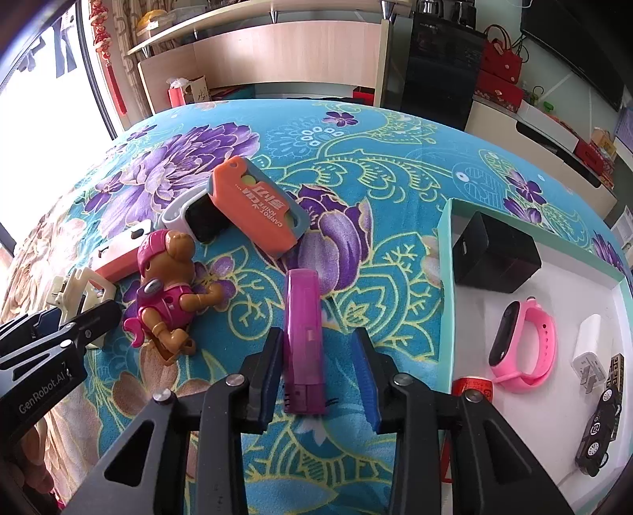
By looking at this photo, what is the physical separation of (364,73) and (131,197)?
1300 millimetres

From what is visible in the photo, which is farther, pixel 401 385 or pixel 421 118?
pixel 421 118

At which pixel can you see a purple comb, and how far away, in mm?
(303, 336), 117 mm

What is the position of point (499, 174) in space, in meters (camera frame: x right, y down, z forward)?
(0.218, -0.116, 0.207)

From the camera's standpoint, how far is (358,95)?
3.516 feet

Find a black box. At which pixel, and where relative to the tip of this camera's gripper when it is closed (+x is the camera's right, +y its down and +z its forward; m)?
(495, 259), offset (0.100, -0.044, -0.020)

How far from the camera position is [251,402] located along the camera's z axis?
0.069 meters

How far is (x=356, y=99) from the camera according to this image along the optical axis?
3.446 feet

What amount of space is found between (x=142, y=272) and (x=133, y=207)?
129mm

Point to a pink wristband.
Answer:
(522, 349)

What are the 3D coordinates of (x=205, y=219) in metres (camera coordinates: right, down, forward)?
(-0.076, -0.037, 0.153)

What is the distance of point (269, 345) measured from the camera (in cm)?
10.5

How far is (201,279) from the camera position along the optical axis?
14.6cm

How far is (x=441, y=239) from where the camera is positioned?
5.72 inches

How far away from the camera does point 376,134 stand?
23.5 cm

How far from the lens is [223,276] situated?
14.7 centimetres

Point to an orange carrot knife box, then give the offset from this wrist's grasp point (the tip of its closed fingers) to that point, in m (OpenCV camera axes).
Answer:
[257,210], offset (-0.035, -0.073, 0.007)

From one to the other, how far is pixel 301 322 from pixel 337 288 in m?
0.033

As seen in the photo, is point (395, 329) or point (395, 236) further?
point (395, 236)

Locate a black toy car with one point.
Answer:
(599, 432)

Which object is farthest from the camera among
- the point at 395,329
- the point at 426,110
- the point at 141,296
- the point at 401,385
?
the point at 426,110

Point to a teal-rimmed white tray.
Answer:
[445, 277]

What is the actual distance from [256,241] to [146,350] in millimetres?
98
